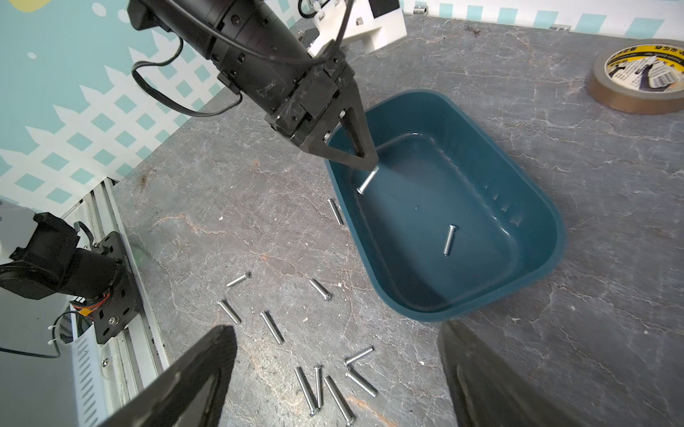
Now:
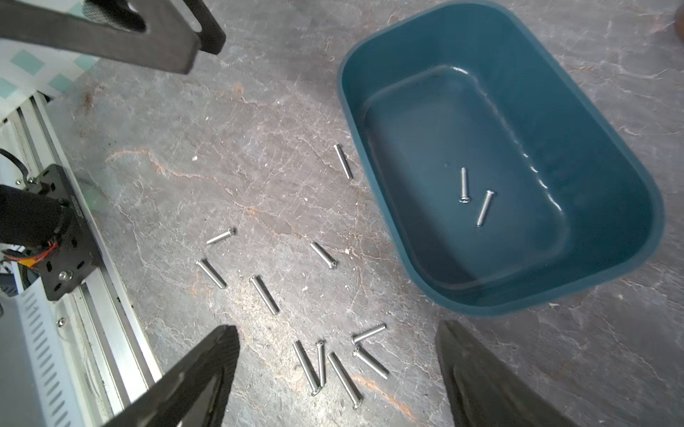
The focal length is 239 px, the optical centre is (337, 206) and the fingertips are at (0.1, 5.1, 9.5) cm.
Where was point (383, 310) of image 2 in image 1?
[371, 334]
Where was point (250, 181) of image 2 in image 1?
[263, 233]
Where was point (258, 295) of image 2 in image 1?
[267, 327]
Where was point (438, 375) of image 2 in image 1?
[421, 391]
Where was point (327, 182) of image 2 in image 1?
[323, 229]
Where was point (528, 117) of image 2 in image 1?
[472, 166]
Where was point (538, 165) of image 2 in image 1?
[488, 202]
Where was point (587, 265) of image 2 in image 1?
[522, 274]
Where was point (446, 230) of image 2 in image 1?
[419, 260]
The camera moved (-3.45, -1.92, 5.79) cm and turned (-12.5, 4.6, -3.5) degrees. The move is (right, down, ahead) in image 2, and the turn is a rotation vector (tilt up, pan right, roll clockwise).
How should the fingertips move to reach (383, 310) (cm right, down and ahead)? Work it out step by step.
In image 1: (371, 334)
Lens distortion: small
Without the rotation = (371, 334) rotated by (12.5, -4.6, 3.5) degrees = (344, 274)
Disparity in x = 344 - 383 = -39 px
Pixels from centre = 344 - 337 = 7 px
Depth = (focal length * move right - pixels from centre * move ahead) / disparity = (239 * (-3.45) - 7 * 5.79) / (-39) = (-824.55 - 40.53) / (-39) = -865.08 / (-39) = 22.2 cm
Right of the camera ≈ 4.3 cm
Down from the camera ≈ 8.9 cm
From the fingertips = (right, down, depth) - fingertips = (4.3, 8.9, 22.2) - (0.1, 5.1, 9.5) = (4.2, 3.8, 12.7) cm
Would the fingertips close on that exact spot? no
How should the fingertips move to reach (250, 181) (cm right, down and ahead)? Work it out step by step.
In image 1: (263, 233)
Lens distortion: small
Without the rotation = (263, 233) rotated by (12.5, -4.6, 3.5) degrees = (241, 175)
Disparity in x = 241 - 250 = -9 px, too small to triangulate
Depth ≈ 29.4 cm
Right of the camera ≈ -10.6 cm
Down from the camera ≈ -2.9 cm
From the fingertips = (right, down, depth) - fingertips = (-10.6, -2.9, 29.4) - (0.1, 5.1, 9.5) = (-10.7, -8.0, 19.9) cm
Would the fingertips close on that exact spot? no
